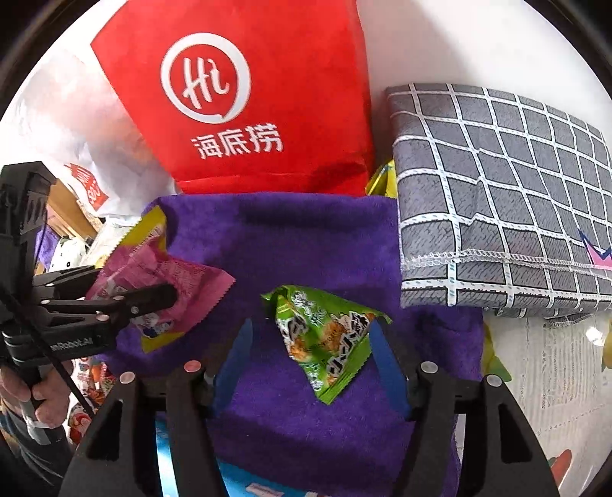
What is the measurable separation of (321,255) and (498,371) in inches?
6.95

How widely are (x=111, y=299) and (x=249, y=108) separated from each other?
163mm

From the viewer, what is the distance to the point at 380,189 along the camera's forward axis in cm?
19.7

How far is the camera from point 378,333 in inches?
3.93

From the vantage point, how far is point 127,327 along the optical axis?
187 mm

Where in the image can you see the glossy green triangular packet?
(325,336)

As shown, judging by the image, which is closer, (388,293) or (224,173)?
(388,293)

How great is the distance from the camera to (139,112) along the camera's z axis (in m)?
0.151

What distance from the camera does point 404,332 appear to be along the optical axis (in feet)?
0.479

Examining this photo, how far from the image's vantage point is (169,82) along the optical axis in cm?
12.3

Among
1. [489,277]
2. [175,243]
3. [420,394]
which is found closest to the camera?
[420,394]

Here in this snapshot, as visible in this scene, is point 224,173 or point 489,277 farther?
point 224,173

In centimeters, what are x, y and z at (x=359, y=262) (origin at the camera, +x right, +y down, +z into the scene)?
(3.9, 0.2, 18.8)

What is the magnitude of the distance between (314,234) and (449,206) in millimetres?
118

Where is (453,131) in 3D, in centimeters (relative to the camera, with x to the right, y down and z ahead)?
(13.1, -11.8, 16.2)

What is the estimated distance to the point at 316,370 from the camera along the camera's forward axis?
135 millimetres

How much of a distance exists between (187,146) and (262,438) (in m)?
0.259

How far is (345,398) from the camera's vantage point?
0.137m
